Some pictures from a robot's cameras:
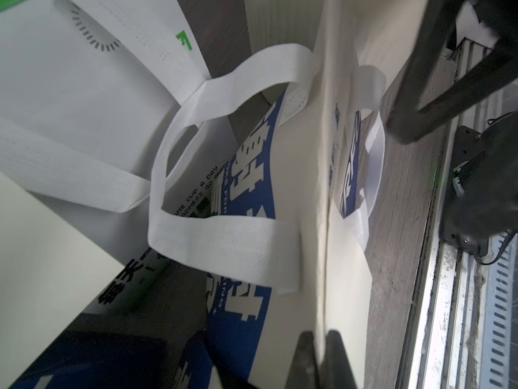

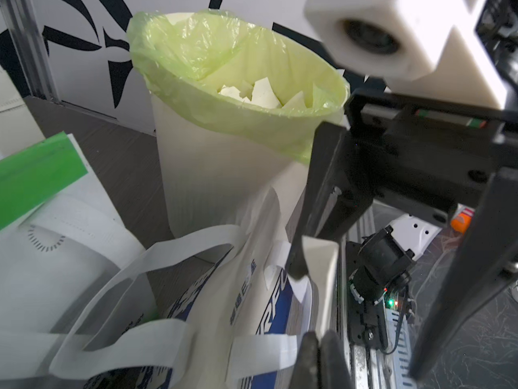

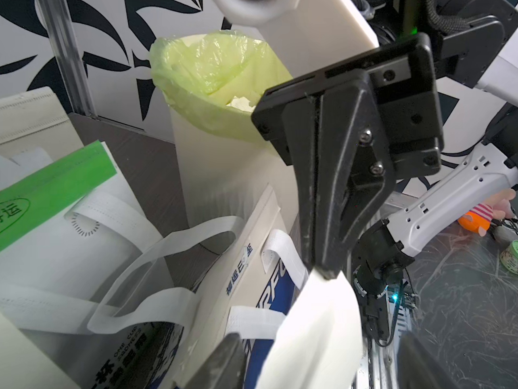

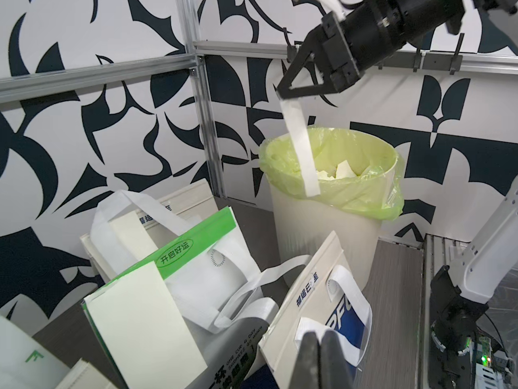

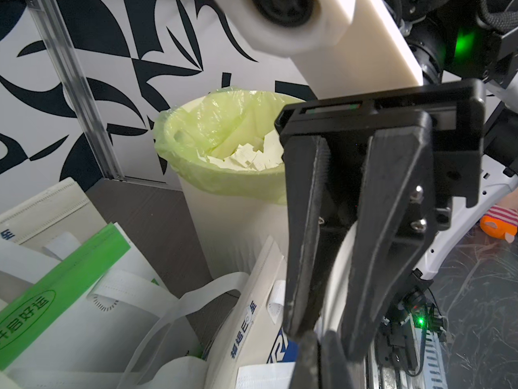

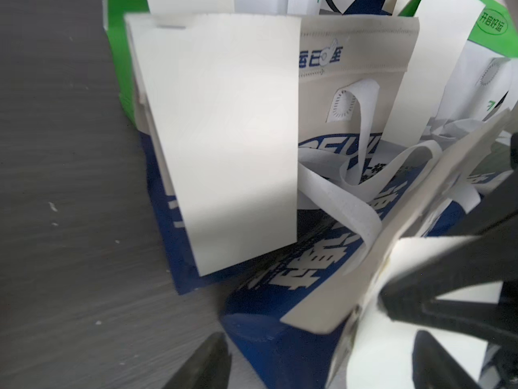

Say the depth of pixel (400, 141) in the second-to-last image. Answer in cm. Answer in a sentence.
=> Its depth is about 9.7 centimeters.
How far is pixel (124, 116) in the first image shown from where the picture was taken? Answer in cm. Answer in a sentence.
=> Pixel (124, 116) in the first image shown sits about 19.1 centimeters away.
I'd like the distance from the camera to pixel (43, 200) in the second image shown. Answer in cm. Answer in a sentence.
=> Pixel (43, 200) in the second image shown sits about 23.2 centimeters away.
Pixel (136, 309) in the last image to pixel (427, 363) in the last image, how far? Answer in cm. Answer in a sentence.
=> My estimate is 28.8 centimeters.
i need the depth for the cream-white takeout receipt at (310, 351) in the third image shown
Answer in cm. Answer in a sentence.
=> It's about 9.6 centimeters away.
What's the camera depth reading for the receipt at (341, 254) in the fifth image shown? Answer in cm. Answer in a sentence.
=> Its depth is about 10.0 centimeters.
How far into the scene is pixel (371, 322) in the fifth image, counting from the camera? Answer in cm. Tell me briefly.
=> Maybe 9.4 centimeters.
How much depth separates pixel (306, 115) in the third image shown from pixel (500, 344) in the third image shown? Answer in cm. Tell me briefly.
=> by 31.7 centimeters
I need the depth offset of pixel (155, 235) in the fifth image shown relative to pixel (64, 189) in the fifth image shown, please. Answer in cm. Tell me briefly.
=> by 29.8 centimeters
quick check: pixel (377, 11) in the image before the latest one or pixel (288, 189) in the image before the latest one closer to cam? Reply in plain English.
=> Pixel (377, 11) in the image before the latest one, I think.
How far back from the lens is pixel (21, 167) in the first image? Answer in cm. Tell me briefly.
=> Roughly 15.2 centimeters from the viewpoint.
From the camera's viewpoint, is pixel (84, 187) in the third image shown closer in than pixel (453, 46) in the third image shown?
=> no
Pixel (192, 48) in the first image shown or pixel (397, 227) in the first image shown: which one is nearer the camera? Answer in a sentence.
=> Pixel (192, 48) in the first image shown is nearer.
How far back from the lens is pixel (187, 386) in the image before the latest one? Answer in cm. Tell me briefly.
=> Depth: 23.5 centimeters.
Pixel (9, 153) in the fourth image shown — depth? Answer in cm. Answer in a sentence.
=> It's roughly 57.8 centimeters from the lens.
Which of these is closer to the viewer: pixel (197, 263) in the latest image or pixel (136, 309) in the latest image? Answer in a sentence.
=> Pixel (197, 263) in the latest image is nearer.
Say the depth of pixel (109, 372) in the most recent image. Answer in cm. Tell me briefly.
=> Close to 27.8 centimeters.
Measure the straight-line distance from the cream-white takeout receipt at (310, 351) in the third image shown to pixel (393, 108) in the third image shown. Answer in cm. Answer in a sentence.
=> I'd say 11.5 centimeters.
